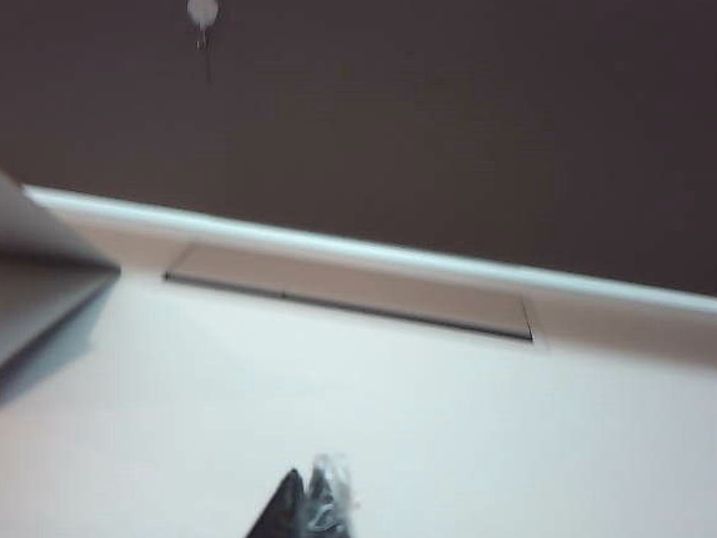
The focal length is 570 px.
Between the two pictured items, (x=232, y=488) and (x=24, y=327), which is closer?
(x=232, y=488)

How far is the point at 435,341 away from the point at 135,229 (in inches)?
14.60

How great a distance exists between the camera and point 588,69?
21.39 inches

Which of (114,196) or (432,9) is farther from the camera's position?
(114,196)

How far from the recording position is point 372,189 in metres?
0.628

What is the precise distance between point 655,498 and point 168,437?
335mm

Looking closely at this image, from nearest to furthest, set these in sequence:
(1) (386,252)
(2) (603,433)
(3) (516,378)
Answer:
(2) (603,433), (3) (516,378), (1) (386,252)

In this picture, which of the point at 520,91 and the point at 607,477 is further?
the point at 520,91

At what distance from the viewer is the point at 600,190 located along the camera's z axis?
0.597 metres

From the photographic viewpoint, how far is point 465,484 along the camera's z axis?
1.260ft

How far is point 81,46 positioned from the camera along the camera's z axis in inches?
23.43

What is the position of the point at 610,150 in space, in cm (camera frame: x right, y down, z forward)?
(25.6, -12.1, 57.7)

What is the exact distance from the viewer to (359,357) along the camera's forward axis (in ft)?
1.614

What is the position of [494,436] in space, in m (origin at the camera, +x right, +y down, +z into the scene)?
(0.102, 0.125, 0.429)

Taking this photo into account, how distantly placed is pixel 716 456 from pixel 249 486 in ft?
1.162

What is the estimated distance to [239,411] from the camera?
41.5 cm

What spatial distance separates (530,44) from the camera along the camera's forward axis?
1.771 feet

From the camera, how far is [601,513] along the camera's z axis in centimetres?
37.8

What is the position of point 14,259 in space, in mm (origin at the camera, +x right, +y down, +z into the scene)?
(-327, -10, 544)

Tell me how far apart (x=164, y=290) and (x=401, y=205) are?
26.6 centimetres

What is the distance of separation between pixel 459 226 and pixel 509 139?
4.30 inches

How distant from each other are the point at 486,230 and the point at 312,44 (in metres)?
0.271

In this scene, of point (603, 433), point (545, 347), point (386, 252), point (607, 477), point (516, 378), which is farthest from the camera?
point (386, 252)
